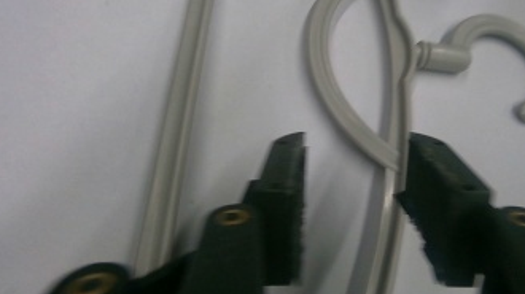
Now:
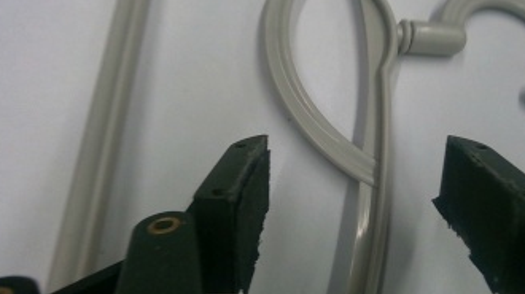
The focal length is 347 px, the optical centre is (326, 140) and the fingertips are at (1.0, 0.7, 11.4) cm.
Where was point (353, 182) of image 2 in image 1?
[380, 168]
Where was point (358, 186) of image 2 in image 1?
[384, 172]
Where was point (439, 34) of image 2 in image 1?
[450, 54]
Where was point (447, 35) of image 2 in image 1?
[456, 56]
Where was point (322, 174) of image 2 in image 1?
[354, 161]
